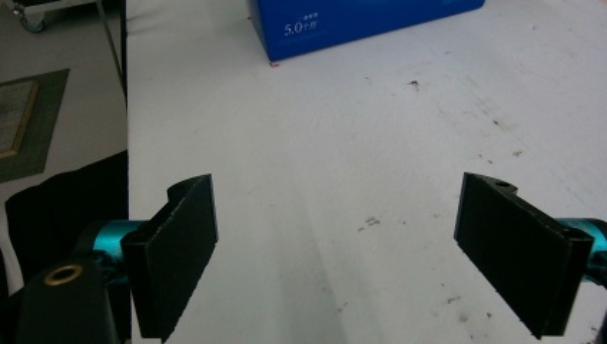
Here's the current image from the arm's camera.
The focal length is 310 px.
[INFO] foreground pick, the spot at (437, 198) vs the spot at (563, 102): The spot at (437, 198).
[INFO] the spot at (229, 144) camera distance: 0.26 m.
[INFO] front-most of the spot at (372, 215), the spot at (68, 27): The spot at (372, 215).
